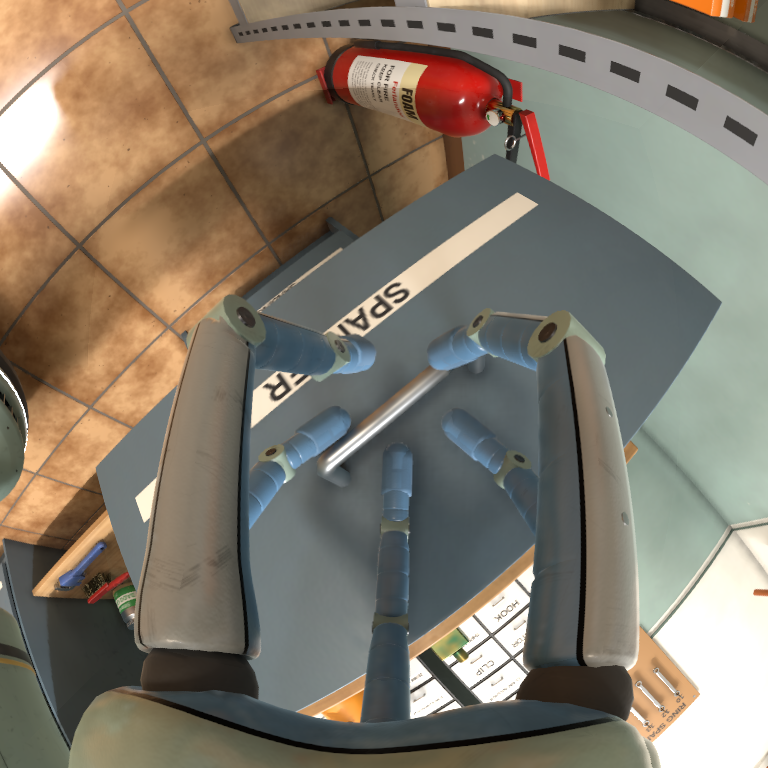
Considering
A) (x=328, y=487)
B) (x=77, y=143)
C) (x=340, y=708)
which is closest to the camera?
(x=328, y=487)

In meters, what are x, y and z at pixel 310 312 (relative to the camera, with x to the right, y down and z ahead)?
(-0.052, -0.050, 0.260)

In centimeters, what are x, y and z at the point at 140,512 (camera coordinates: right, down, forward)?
(-17.6, 9.3, 22.3)

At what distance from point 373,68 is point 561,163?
455 millimetres

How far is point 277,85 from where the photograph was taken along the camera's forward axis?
57.9 centimetres

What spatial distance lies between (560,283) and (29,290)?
89.5 centimetres

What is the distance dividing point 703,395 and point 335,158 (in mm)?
1106

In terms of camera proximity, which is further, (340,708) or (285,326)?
(340,708)

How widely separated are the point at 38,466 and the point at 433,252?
1.21 m

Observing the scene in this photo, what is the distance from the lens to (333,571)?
18.5 centimetres

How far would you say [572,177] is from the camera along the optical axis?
0.69 m

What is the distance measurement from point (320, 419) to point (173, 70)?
28.48 inches

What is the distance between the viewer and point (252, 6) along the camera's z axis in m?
0.36

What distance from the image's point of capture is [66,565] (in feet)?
2.56

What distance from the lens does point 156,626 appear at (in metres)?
0.03

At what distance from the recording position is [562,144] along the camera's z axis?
0.64 metres

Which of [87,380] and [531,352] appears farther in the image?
[87,380]

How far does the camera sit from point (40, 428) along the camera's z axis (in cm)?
70.6

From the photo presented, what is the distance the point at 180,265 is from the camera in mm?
745

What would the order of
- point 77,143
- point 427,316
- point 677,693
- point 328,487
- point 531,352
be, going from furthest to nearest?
point 677,693 → point 77,143 → point 427,316 → point 328,487 → point 531,352

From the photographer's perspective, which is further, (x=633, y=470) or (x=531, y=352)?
(x=633, y=470)

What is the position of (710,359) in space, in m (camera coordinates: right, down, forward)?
(0.762, -0.057, 0.648)

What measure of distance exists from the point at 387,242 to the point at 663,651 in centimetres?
139.3
